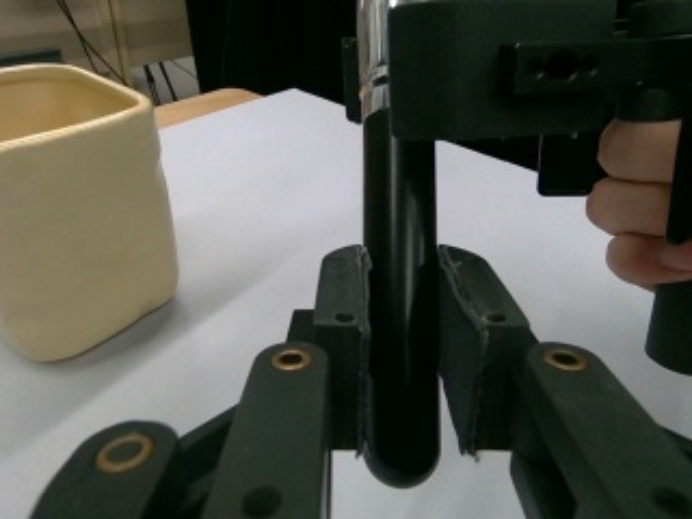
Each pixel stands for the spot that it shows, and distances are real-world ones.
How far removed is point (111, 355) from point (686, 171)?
23.9 cm

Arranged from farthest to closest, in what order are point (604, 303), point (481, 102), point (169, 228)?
1. point (604, 303)
2. point (169, 228)
3. point (481, 102)

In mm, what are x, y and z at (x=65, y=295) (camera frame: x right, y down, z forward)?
(-118, 15, 198)

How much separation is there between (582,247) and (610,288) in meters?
0.047

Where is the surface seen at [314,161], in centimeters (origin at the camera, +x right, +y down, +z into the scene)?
(-2.8, -8.9, 42.3)

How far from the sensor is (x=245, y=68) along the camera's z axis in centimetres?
146.4

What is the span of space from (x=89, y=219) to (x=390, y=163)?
0.502 ft

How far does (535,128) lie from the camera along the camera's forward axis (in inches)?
3.51

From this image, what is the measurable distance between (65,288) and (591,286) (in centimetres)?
30.3

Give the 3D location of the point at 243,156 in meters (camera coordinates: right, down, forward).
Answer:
(-0.091, -0.091, 0.415)

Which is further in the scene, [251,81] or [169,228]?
[251,81]

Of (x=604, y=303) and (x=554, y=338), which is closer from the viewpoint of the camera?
(x=554, y=338)

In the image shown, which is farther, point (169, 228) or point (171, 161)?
point (171, 161)

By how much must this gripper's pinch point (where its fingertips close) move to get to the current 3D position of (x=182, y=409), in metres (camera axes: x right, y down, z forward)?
(-0.085, 0.061, 0.097)

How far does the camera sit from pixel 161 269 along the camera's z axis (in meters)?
0.236

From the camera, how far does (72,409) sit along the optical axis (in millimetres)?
204

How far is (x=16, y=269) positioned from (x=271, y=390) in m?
0.168

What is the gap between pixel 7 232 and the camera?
171mm

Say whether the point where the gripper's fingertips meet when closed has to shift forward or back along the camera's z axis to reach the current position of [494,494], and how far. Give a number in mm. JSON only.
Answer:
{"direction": "forward", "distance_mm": 77}

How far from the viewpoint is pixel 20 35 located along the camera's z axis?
1.197 m

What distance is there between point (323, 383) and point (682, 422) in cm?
24.1

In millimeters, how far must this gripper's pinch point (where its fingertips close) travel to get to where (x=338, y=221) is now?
236

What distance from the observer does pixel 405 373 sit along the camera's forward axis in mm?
86

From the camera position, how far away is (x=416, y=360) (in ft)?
0.284

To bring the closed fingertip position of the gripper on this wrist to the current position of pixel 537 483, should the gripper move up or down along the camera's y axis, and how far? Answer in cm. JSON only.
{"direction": "down", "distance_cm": 2.5}

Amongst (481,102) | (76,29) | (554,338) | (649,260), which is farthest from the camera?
(76,29)

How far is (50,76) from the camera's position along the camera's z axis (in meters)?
0.223
